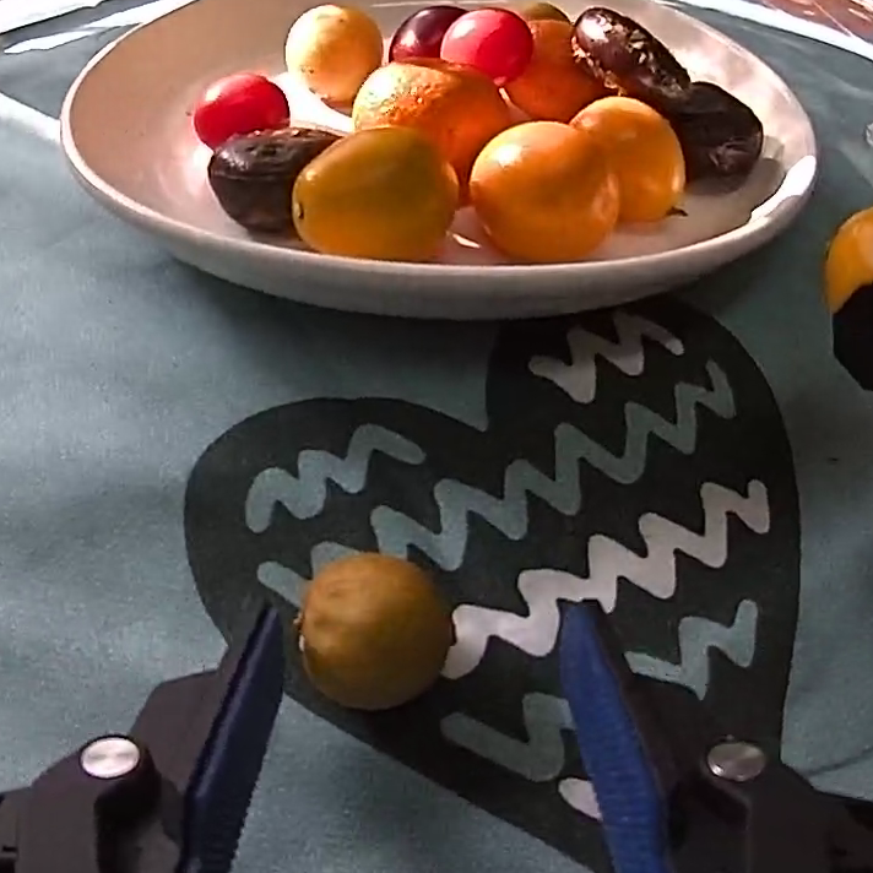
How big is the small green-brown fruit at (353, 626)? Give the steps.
Actual size ≈ 2.6 cm
Edges: (300, 608), (445, 658)
Size in the image = √((445 - 300)² + (658 - 608)²) = 153 px
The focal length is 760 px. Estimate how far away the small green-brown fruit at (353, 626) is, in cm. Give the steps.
Depth = focal length · actual size / size in the image = 760 · 2.6 / 153 = 12.9 cm
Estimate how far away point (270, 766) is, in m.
0.12
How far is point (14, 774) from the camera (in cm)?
11.7
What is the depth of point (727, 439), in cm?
17.3
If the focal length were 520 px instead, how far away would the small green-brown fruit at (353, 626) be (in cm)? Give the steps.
Depth = focal length · actual size / size in the image = 520 · 2.6 / 153 = 8.8 cm
